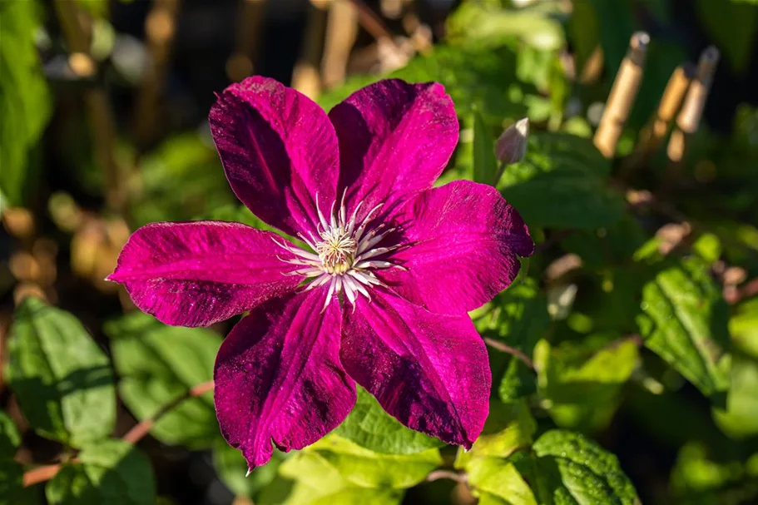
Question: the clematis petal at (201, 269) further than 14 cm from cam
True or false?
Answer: True

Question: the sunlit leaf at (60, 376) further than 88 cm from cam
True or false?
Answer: False

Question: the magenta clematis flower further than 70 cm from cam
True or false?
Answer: False

